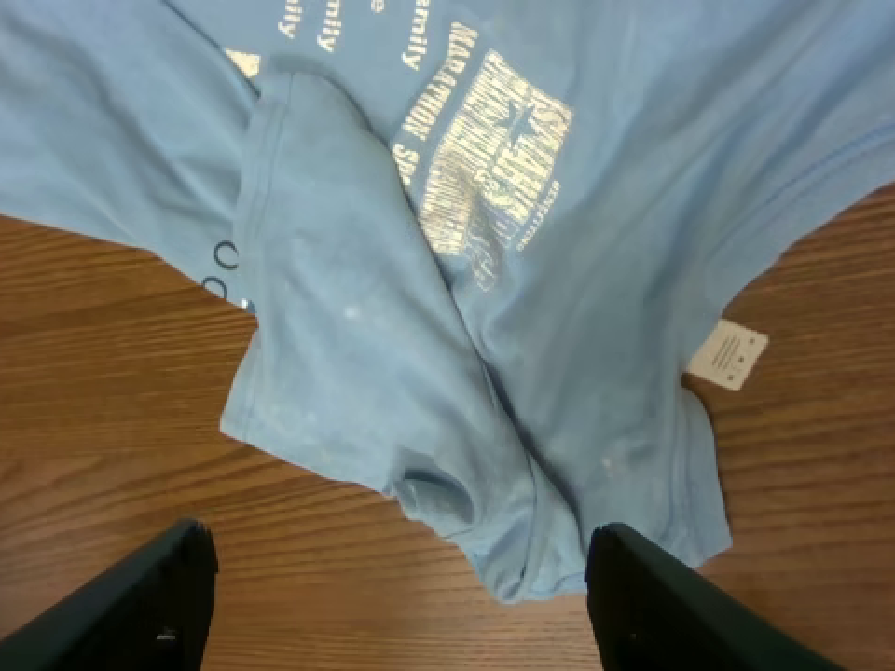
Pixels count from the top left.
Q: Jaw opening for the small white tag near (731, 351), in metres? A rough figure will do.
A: 0.02 m
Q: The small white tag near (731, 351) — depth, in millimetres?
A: The small white tag near (731, 351) sits about 253 mm away.
